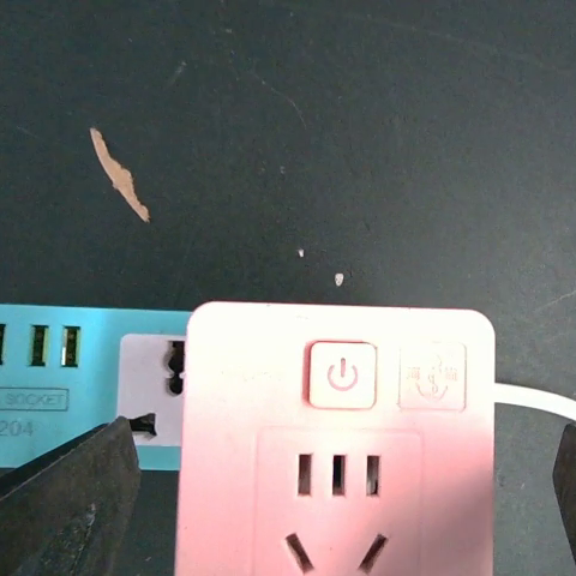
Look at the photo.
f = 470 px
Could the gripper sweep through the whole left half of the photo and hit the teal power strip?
Yes
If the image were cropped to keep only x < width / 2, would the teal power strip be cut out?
No
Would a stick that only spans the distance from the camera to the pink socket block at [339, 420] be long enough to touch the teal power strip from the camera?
No
